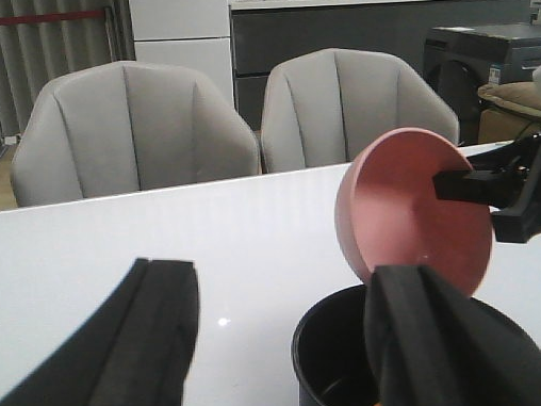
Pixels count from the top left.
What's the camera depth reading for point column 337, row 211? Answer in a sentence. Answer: I'd estimate 37.4 centimeters.
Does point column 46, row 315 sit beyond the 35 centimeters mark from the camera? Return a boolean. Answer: True
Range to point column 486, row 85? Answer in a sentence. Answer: Point column 486, row 85 sits about 193.9 centimeters away.
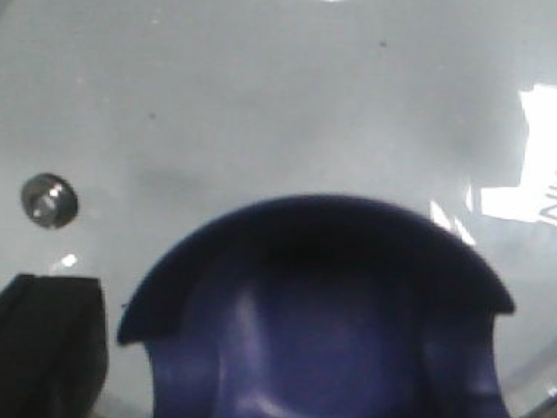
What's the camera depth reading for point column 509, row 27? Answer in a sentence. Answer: I'd estimate 13.9 centimeters.
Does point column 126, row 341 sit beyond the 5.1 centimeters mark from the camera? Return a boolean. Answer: True
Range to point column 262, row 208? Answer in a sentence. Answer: Point column 262, row 208 sits about 9.8 centimeters away.
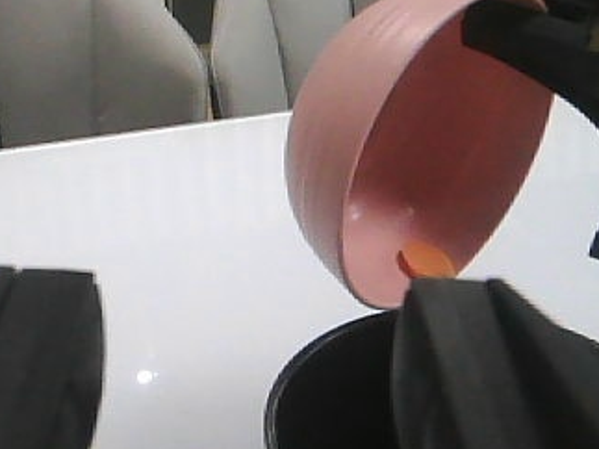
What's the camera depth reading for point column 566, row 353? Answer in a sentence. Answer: I'd estimate 9.5 centimeters.
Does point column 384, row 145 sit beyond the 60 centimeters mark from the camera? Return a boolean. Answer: False
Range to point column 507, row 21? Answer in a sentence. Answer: Point column 507, row 21 sits about 34.4 centimeters away.
